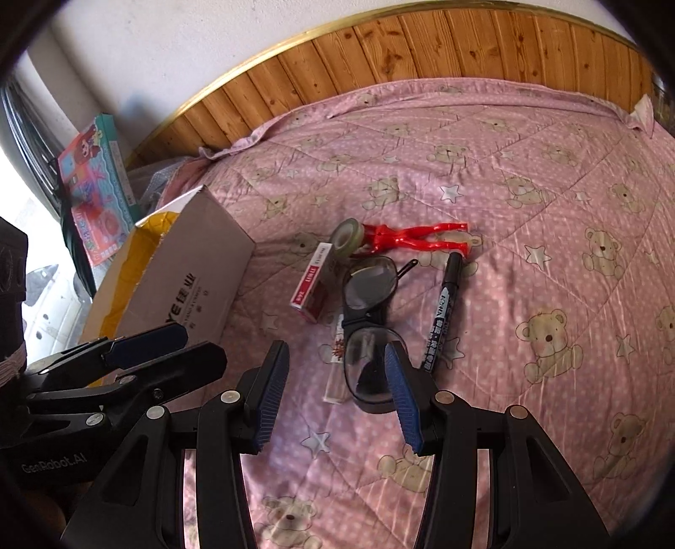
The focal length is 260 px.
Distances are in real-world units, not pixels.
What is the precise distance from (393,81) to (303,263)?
1.450 feet

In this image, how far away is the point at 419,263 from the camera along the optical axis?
241mm

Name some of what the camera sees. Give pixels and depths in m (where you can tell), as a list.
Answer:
- clear vial [338, 368]
- cardboard box [190, 287]: 0.255 m
- tape roll [348, 237]: 0.275 m
- black marker [443, 308]: 0.197 m
- colourful toy box [97, 190]

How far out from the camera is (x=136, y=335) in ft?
0.41

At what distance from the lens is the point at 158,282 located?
21.9 centimetres

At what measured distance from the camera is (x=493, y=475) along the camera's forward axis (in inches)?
2.04

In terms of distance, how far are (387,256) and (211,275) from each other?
0.20m

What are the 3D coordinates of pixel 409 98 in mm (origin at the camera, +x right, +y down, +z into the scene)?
(157, -378, 428)

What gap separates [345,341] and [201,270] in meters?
0.18

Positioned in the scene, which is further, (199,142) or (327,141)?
(199,142)

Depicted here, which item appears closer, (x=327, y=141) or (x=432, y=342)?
(x=432, y=342)

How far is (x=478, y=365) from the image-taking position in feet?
0.56

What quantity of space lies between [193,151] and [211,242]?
65.5cm

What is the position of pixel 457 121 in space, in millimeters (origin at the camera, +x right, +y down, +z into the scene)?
(217, -279, 358)

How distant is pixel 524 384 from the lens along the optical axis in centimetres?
14.6

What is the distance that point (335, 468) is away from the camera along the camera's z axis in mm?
167

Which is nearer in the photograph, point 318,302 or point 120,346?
point 120,346

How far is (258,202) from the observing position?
0.43 m
